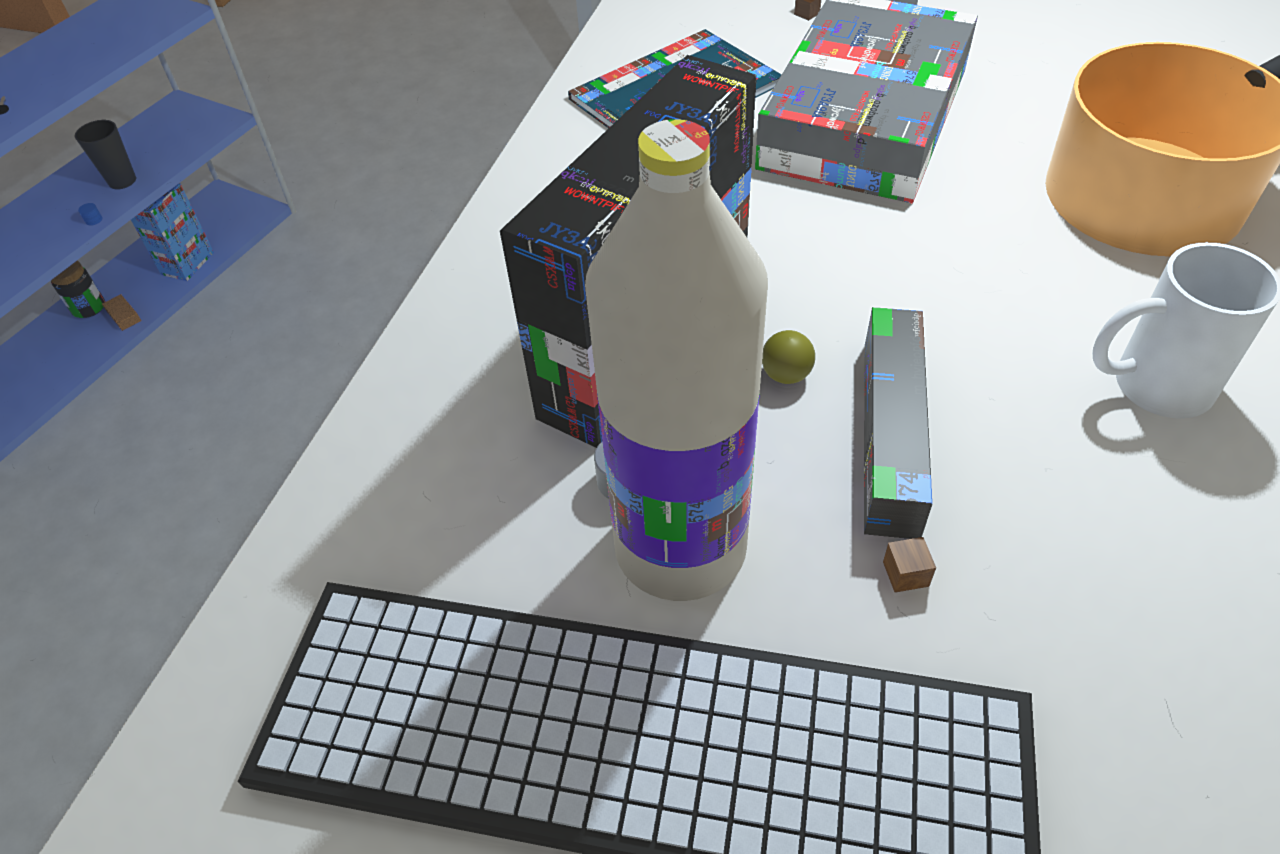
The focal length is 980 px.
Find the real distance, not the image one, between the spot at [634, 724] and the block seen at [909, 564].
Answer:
196 mm.
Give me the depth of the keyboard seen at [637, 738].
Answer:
555 mm.
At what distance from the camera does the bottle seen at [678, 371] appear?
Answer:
459 mm.
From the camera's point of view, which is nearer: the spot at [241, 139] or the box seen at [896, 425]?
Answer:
The box seen at [896, 425].
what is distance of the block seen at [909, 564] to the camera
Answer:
609 mm.
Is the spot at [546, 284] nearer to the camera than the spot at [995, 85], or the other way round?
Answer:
The spot at [546, 284].
